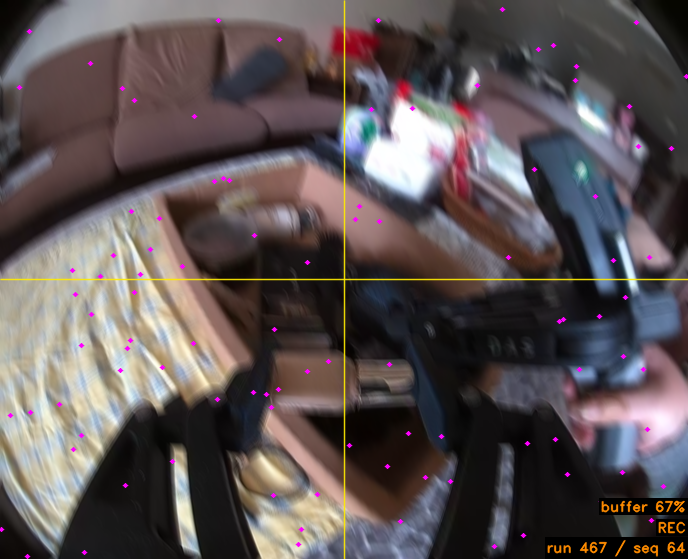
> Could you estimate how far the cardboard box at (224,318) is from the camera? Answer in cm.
16.0
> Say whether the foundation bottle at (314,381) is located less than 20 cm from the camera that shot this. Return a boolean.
True
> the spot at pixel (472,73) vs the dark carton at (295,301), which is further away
spot at pixel (472,73)
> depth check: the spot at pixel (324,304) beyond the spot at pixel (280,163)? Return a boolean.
False
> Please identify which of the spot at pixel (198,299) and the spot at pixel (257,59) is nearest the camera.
spot at pixel (198,299)
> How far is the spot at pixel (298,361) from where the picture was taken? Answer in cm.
9.9
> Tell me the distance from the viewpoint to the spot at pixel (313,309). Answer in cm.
23.4
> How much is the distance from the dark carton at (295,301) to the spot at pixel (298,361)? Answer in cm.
14.3
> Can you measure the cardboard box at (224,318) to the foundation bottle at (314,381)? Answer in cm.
9.4
